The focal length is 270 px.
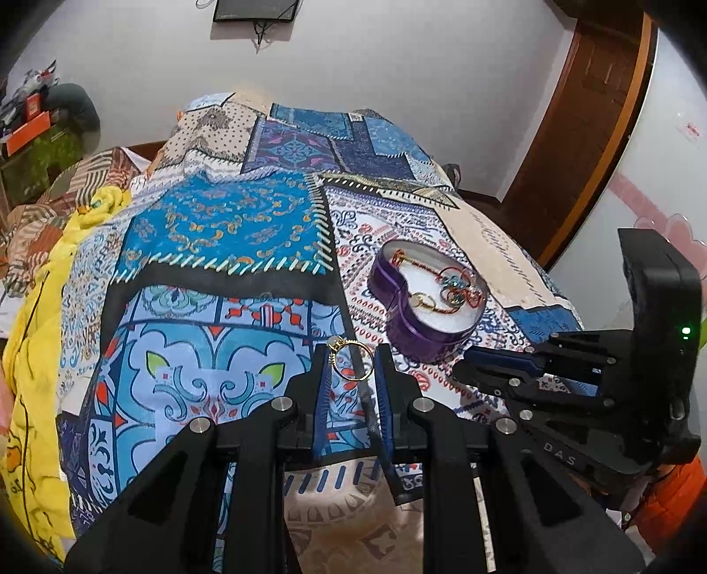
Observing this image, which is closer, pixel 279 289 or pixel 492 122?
pixel 279 289

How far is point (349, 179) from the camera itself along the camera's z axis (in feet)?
1.185

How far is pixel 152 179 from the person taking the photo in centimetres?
38.9

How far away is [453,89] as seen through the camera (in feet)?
4.276

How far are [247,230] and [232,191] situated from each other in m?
0.085

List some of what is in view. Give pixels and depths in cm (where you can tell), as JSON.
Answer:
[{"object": "gold ring", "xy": [351, 361]}, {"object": "plain white wall", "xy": [398, 66], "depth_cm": 115.1}, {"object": "yellow cloth", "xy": [40, 318]}]

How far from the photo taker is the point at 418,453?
6.4 centimetres

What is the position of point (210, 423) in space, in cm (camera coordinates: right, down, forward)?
(-4.3, 4.1, 6.4)

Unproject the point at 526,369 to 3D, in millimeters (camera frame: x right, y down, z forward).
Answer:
(109, 54, 141)

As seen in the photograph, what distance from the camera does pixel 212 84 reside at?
3.174 ft

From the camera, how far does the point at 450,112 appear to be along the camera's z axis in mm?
1433

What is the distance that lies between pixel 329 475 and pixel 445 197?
1.490ft

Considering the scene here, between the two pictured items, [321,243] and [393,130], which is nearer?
[321,243]

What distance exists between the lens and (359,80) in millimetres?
1183

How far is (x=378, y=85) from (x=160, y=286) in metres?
1.577

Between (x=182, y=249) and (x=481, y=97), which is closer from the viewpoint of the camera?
(x=182, y=249)

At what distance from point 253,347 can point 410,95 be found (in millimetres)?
1685

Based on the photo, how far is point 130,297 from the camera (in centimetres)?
16.1
